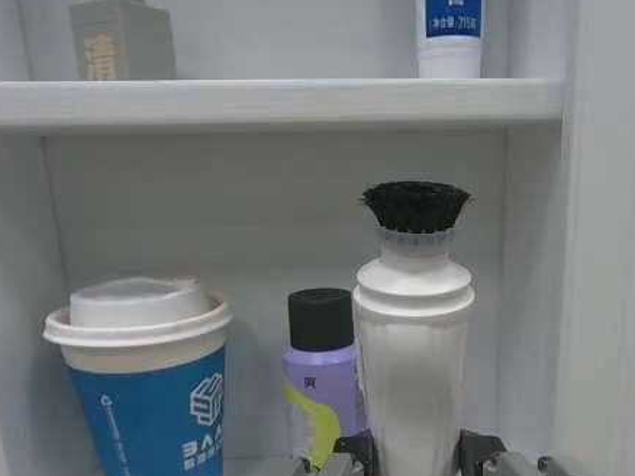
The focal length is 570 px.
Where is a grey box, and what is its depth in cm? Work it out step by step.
Position in the image: (123, 34)
Opposite edges: (73, 34), (171, 34)
Size in the image = 171 − 73 = 98 px
Actual size ≈ 4.4 cm
Distance from the camera = focal length × actual size ÷ size in the image = 570 × 4.4 ÷ 98 = 25.6 cm
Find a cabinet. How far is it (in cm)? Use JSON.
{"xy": [239, 102], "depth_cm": 23.9}
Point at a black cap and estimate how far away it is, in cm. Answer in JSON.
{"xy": [321, 319], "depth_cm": 29.5}
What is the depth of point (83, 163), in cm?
32.2
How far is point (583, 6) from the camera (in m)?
0.23
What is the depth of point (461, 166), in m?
0.35
